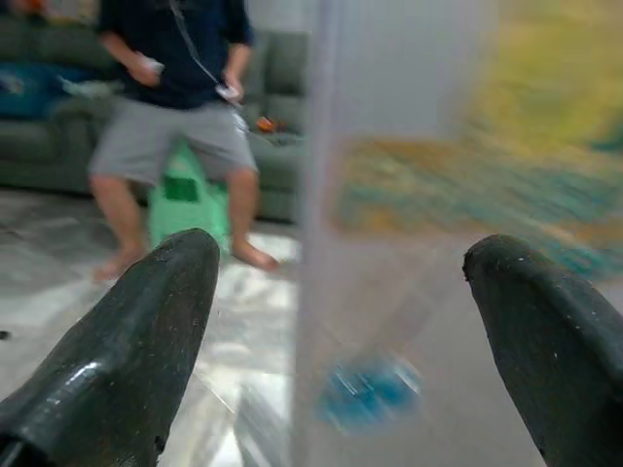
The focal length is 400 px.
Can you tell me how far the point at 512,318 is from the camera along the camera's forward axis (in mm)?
80

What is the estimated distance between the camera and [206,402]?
1007mm

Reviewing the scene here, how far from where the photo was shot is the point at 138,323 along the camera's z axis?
62 mm

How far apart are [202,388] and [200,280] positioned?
106.4cm

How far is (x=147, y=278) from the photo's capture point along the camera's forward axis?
0.07 m

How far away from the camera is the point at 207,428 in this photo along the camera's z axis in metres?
0.96

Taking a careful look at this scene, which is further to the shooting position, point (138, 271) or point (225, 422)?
point (225, 422)

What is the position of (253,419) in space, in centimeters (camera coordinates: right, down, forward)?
(-14.3, 47.7, 97.7)

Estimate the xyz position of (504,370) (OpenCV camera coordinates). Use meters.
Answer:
(0.042, 0.031, 0.086)

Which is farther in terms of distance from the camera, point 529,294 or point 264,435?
point 264,435

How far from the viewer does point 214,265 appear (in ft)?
0.32

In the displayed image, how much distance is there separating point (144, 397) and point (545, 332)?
0.07 m

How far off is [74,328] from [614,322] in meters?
0.08

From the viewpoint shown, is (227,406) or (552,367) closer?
(552,367)

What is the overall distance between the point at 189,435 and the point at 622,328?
1.07 m

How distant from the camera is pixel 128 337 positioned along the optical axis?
0.193 ft

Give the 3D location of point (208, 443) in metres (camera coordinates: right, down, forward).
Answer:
(-0.243, 0.513, 0.936)

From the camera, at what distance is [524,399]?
7.8cm

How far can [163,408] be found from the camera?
66 millimetres
